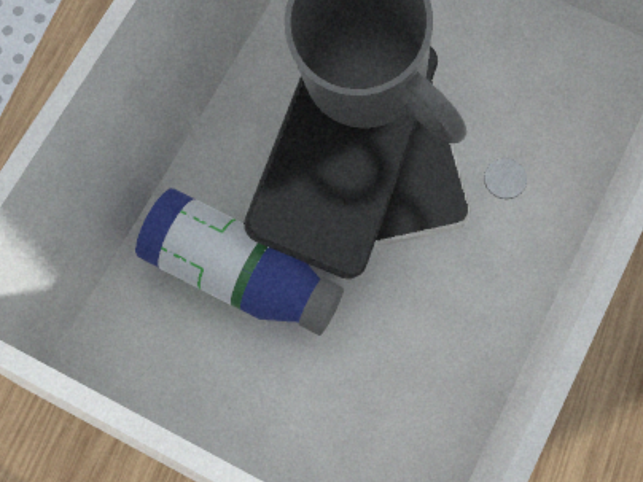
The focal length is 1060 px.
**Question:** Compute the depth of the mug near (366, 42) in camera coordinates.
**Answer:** 59.4 centimetres

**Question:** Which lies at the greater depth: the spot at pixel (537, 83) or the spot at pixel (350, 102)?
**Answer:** the spot at pixel (537, 83)

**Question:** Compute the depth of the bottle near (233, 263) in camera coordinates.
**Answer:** 58.1 centimetres

